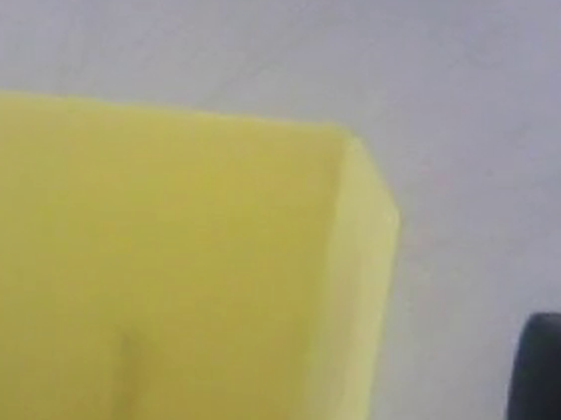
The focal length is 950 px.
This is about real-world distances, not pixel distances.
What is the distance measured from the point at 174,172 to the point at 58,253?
0.018 m

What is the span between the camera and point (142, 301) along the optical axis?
0.114m

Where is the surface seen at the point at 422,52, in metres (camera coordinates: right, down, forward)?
(0.026, -0.029, 0.185)

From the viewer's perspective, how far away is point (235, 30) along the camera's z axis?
0.635ft

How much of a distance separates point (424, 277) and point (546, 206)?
0.024 metres

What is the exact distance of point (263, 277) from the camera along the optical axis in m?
0.111

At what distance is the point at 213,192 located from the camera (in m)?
0.115

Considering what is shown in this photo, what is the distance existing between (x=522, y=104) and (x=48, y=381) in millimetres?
104

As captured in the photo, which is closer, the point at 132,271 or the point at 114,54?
the point at 132,271

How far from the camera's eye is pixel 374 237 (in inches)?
5.94

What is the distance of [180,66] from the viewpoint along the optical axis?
194 mm

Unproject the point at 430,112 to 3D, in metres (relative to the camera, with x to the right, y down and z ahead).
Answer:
(0.027, -0.018, 0.182)

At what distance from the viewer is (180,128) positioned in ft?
0.386

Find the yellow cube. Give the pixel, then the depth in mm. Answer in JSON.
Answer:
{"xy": [106, 275], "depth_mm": 116}

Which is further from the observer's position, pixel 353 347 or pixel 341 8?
pixel 341 8

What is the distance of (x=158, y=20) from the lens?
198 millimetres

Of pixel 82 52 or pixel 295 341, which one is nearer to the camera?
pixel 295 341
